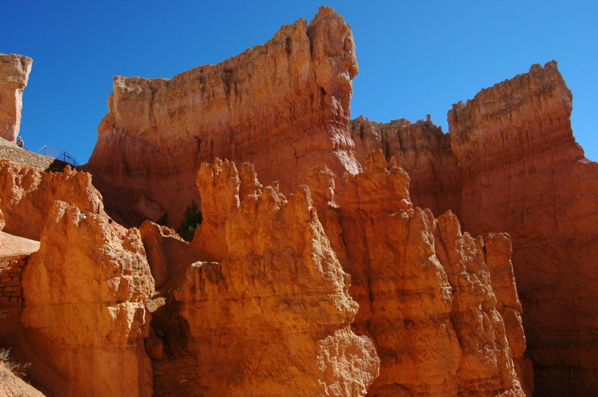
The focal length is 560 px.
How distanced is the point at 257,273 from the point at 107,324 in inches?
101

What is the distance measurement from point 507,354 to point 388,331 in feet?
14.0

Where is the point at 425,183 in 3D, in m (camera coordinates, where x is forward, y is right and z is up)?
(37.62, 8.50, 1.02)

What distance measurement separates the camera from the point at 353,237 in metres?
13.1

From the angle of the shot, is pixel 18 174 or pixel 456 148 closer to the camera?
pixel 18 174

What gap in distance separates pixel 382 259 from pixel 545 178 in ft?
67.7

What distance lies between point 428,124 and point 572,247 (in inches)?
594

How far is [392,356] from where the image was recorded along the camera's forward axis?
39.7ft

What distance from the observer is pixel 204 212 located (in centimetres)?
1478

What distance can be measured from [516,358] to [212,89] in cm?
2120

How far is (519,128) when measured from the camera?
104 ft

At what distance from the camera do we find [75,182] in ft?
54.5

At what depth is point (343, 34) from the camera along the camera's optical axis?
2627 cm

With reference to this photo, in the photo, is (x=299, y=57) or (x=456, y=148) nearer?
(x=299, y=57)

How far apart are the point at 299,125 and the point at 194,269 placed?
17208 mm

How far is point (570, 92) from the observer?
30.6 metres

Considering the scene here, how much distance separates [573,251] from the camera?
27.2 meters

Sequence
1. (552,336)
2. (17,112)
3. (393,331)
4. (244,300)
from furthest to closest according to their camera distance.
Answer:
1. (17,112)
2. (552,336)
3. (393,331)
4. (244,300)

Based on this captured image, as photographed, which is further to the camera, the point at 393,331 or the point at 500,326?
the point at 500,326

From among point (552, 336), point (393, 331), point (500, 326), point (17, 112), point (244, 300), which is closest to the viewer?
point (244, 300)

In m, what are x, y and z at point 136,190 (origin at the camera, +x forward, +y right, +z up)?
(32.22, -9.33, 0.44)

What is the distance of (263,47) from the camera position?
29.4 m

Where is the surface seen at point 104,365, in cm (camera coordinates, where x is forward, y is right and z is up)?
(880, -306, -263)
